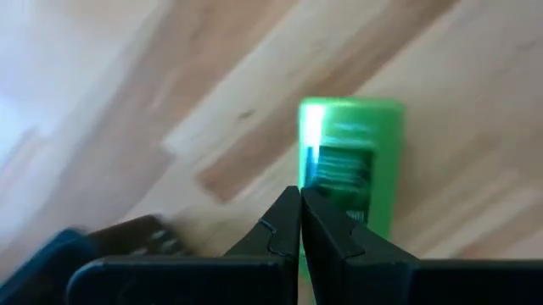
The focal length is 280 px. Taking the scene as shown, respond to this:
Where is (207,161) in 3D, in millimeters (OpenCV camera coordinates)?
(-32, 3, 135)

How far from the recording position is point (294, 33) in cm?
11.7

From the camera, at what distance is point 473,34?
10.8 cm

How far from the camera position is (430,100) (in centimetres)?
11.6

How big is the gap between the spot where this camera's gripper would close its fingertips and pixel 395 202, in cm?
5.0

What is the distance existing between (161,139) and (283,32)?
77 mm

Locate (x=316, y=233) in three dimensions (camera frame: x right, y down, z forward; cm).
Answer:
(1.2, 2.2, 7.8)

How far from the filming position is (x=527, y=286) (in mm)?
35

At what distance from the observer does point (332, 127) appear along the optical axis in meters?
0.101

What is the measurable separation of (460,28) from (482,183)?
6.6 cm

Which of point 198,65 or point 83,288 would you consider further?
point 198,65

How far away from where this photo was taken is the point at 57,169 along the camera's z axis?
0.483ft

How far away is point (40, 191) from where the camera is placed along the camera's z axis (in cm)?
15.2

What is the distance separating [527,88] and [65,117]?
0.211 metres

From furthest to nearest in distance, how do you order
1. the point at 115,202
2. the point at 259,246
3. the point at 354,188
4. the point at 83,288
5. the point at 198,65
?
the point at 115,202 > the point at 198,65 > the point at 354,188 > the point at 259,246 > the point at 83,288

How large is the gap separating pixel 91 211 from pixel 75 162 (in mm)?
28

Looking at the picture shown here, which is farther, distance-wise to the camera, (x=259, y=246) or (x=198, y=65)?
(x=198, y=65)

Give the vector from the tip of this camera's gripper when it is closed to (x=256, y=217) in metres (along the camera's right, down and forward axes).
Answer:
(-0.018, 0.012, 0.028)

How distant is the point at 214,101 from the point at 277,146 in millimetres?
36

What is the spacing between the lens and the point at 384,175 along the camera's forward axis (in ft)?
0.336

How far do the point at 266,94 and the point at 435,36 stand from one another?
0.240 ft

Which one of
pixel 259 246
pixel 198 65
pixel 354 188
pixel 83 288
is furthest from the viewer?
pixel 198 65

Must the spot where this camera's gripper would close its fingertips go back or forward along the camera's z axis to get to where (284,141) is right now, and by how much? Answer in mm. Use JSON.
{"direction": "forward", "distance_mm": 18}

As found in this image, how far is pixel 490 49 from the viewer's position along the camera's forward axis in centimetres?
10.9

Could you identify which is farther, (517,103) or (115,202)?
(115,202)

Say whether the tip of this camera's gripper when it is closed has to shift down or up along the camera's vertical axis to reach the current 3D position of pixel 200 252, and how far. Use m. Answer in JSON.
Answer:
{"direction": "down", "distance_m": 0.033}

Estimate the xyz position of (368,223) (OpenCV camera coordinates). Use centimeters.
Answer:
(3.6, 2.6, 10.4)
